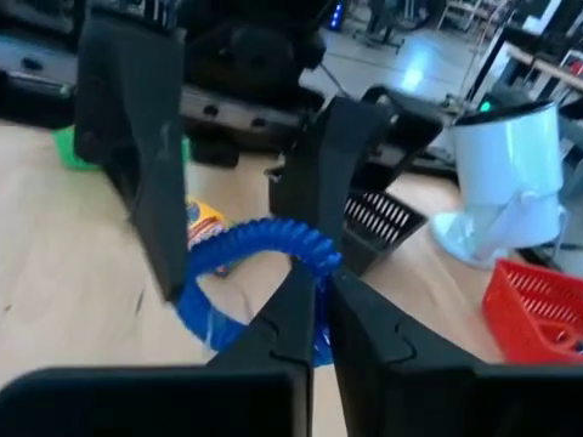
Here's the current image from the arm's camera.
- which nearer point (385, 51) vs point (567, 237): Point (567, 237).
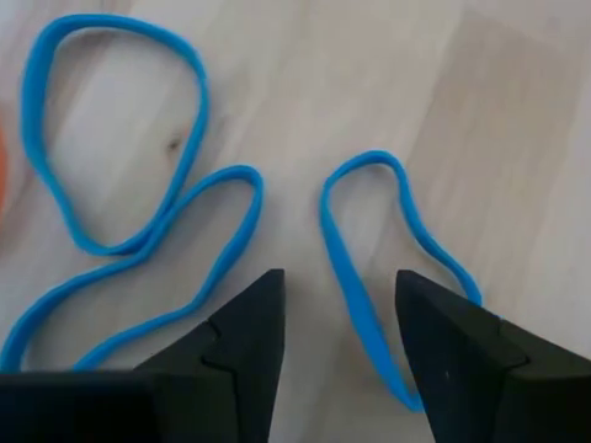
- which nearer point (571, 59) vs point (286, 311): Point (286, 311).
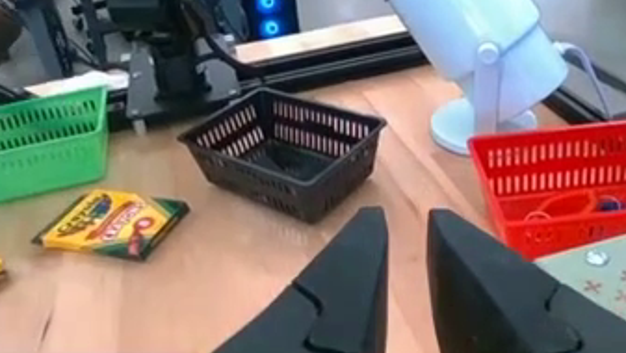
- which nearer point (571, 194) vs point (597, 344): Point (597, 344).
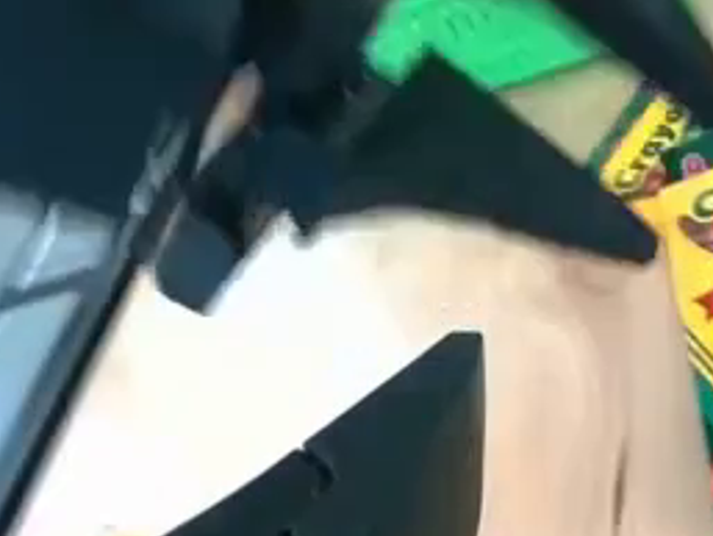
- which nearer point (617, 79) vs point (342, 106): Point (342, 106).
